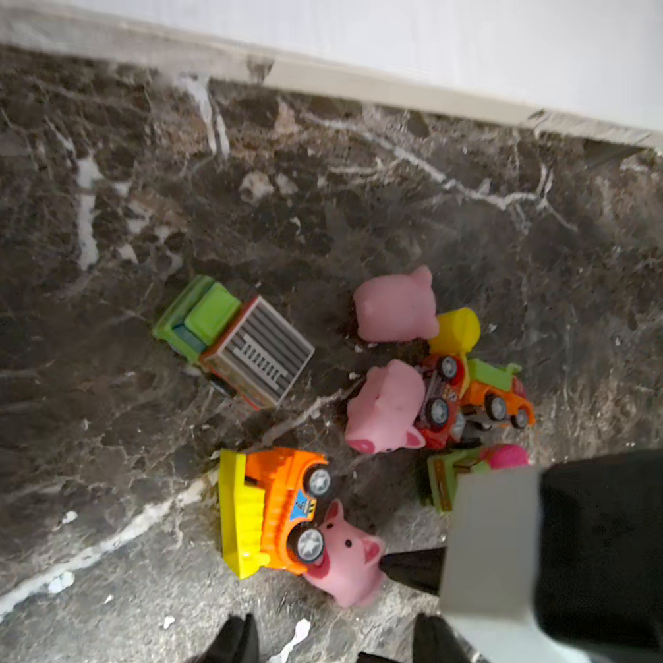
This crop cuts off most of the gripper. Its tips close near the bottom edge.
Question: How much should the claw move across and up or down to aim at the pink pig seen at 394,300, in cm?
Answer: 2.7 to the right / 2.7 up

